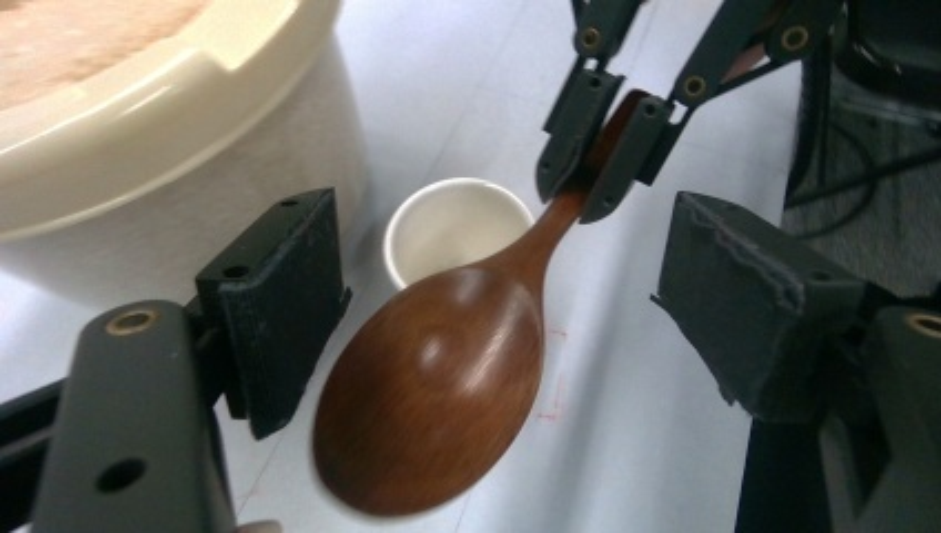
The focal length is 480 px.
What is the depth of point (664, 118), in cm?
13.1
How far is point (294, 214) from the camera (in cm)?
9.7
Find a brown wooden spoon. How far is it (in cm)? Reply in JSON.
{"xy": [433, 383], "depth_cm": 9.7}
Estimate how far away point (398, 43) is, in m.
0.353
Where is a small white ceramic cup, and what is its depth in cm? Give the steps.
Pixel: (458, 220)
Endpoints: (384, 248), (518, 197)
Size in the image = sqrt((518 - 384)**2 + (248 - 197)**2) = 143 px
True size ~ 5.9 cm
Depth = focal length * true size / size in the image = 480 * 5.9 / 143 = 19.8 cm
